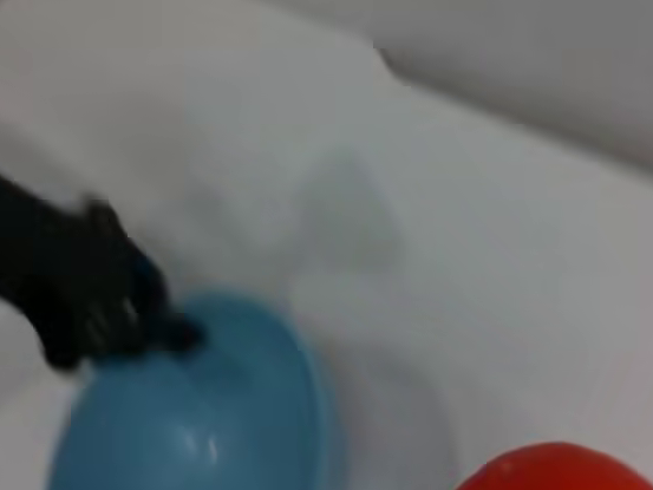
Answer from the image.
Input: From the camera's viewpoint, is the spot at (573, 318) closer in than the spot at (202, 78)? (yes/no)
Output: yes
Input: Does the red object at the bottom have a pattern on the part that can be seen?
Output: No pattern is visible on it; the part in view looks plain red and smooth.
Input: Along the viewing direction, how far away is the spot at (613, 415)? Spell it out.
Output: thirty-five centimetres
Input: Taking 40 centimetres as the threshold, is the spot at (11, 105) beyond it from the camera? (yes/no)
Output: yes
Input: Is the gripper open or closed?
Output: It isn't clear, because only a blurry dark part of what may be the gripper is visible at the left.
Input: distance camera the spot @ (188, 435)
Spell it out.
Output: thirty-eight centimetres
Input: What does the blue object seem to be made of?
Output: It looks like smooth, slightly shiny plastic.
